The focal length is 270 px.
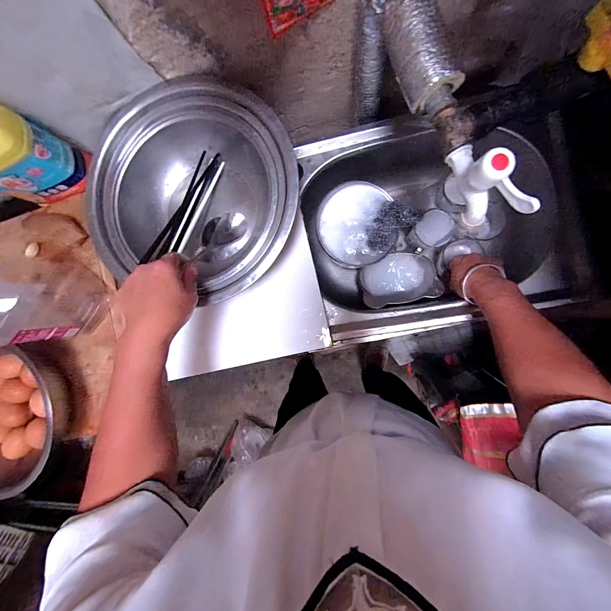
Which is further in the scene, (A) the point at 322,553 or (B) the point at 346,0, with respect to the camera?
(B) the point at 346,0

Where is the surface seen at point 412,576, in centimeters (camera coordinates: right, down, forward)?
(6.2, 15.7, 15.6)

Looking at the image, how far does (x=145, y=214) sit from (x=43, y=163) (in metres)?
0.151

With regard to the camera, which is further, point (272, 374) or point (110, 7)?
point (272, 374)

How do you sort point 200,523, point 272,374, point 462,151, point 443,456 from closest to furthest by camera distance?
1. point 200,523
2. point 443,456
3. point 462,151
4. point 272,374

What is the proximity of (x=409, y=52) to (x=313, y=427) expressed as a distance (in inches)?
17.16

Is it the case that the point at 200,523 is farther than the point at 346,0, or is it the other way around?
the point at 346,0

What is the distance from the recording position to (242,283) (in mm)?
375

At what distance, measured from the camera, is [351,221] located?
51.0cm

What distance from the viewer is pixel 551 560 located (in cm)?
16.1

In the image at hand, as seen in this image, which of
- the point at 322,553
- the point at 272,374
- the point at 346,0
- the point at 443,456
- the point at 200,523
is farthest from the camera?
the point at 272,374

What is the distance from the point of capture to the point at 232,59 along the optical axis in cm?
37.2

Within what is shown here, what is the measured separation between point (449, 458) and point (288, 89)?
55.6 cm

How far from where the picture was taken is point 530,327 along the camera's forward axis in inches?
12.22

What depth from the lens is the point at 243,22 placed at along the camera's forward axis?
0.328 metres

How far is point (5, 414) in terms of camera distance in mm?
478

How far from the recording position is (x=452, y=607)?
14.3cm

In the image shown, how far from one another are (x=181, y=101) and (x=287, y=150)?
0.650 ft

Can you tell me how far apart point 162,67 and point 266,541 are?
54.6cm

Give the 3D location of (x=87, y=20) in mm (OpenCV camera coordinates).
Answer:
(-241, -316, 298)

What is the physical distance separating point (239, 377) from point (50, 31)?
1185 mm

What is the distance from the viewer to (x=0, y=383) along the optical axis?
473 millimetres

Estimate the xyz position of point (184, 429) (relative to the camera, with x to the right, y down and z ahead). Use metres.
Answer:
(-0.612, 0.623, 1.354)
